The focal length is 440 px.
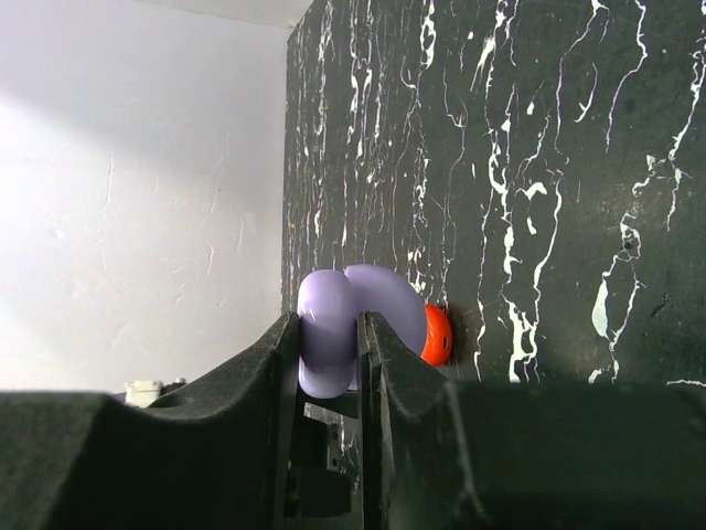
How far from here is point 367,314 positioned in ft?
0.45

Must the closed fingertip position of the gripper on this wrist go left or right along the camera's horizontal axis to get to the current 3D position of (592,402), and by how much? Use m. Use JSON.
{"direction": "right", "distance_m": 0.027}

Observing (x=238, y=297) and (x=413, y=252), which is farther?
(x=238, y=297)

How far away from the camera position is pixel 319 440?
0.34m

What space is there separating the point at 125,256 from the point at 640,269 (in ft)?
2.81

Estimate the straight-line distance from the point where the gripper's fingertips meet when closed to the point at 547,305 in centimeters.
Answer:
14.6

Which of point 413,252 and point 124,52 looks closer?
point 413,252

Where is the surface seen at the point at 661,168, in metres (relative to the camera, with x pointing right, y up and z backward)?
(0.129, 0.042, -0.180)

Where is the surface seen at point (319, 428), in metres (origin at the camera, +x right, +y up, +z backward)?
(-0.027, -0.127, -0.345)

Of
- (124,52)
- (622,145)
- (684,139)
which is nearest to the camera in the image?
(684,139)

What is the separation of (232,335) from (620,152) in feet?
2.78

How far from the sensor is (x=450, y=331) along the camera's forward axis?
1.044ft

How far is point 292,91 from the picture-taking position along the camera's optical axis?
0.81m

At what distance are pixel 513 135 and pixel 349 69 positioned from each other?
1.081ft

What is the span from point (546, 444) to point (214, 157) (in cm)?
90.6

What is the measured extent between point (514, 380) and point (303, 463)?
16.5 cm

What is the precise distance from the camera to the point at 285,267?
34.58 inches

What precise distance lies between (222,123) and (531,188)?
2.439ft

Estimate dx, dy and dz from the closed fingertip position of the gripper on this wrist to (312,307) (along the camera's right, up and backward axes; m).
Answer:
(-0.006, 0.004, 0.005)

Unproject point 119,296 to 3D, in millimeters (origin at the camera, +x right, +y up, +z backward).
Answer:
(-456, -53, -839)

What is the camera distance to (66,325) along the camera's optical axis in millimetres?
815

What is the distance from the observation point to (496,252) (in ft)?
0.91

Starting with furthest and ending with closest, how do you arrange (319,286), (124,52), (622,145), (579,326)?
(124,52), (579,326), (622,145), (319,286)

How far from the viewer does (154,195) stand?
833 mm

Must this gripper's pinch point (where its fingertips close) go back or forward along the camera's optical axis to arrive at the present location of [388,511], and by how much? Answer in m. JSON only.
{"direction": "back", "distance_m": 0.073}

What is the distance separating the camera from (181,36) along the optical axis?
2.642 ft
